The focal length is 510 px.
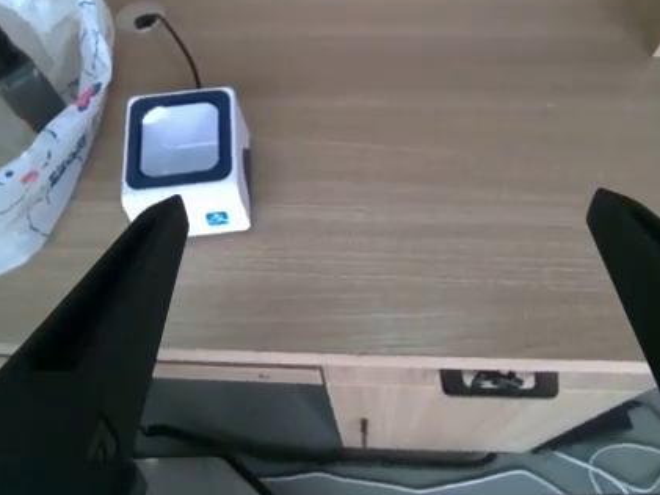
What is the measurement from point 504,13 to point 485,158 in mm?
232

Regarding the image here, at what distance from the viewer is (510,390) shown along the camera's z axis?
454mm

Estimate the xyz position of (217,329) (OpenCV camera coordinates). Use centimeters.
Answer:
(-8.6, 6.2, 39.6)

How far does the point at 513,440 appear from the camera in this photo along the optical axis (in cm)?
83.9

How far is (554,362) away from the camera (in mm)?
387

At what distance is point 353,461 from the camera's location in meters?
1.013

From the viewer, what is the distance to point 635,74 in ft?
1.748

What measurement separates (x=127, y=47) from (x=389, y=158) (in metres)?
0.327

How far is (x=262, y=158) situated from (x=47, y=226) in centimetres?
19.4

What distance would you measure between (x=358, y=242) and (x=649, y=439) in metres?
0.937

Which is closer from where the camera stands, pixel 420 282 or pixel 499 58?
pixel 420 282

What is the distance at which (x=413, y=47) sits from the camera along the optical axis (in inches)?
21.93

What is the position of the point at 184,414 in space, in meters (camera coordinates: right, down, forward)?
(-0.291, 0.334, 1.041)

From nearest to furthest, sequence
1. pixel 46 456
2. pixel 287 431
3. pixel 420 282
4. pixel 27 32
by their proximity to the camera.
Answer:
1. pixel 46 456
2. pixel 420 282
3. pixel 27 32
4. pixel 287 431

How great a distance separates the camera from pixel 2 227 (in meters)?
0.424

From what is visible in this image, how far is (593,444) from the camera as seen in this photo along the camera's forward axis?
1012 mm

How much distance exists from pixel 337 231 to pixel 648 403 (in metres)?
0.960

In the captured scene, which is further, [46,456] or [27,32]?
[27,32]

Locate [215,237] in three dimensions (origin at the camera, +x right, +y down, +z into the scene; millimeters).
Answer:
(-96, -9, 436)

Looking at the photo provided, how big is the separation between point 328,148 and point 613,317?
11.21 inches

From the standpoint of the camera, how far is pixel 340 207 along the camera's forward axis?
0.448 metres

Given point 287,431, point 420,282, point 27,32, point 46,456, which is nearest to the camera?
point 46,456

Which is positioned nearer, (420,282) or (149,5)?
(420,282)
